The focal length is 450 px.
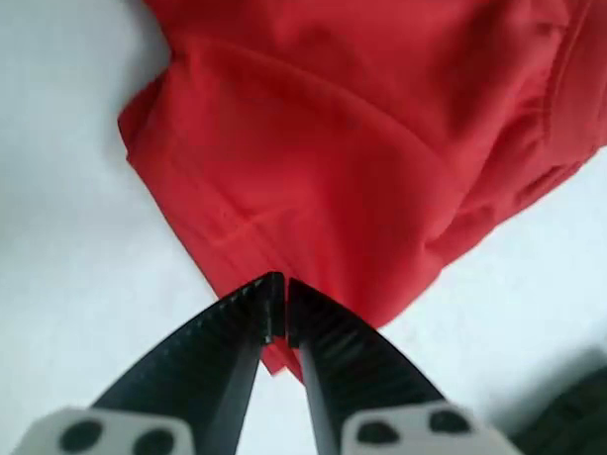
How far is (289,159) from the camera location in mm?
164

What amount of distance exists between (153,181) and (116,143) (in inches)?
0.70

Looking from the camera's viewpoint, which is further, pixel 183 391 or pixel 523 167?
pixel 523 167

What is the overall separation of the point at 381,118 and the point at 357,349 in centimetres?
9.6

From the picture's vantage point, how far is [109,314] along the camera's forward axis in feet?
0.547

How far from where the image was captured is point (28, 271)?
0.516 feet

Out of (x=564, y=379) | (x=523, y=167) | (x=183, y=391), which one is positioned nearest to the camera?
(x=183, y=391)

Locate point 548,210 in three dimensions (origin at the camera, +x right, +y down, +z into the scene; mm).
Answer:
(110, -8, 200)

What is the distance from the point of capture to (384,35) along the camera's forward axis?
16.2 cm

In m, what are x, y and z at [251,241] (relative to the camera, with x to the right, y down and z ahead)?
(-0.020, 0.005, 0.168)

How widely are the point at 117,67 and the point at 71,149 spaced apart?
32 millimetres

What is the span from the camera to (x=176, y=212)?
0.161 m

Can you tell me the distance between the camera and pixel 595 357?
225mm

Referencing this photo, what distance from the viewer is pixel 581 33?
180 millimetres

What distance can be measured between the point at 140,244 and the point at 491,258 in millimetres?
148

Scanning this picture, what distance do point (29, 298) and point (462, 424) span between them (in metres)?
0.149

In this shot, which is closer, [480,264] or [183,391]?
[183,391]

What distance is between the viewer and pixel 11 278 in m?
0.156

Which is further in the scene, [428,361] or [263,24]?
[428,361]

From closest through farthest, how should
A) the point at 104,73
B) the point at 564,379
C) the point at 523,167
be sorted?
the point at 104,73
the point at 523,167
the point at 564,379

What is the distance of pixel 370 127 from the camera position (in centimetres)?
16.5

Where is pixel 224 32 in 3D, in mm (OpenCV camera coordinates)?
(-26, -65, 149)
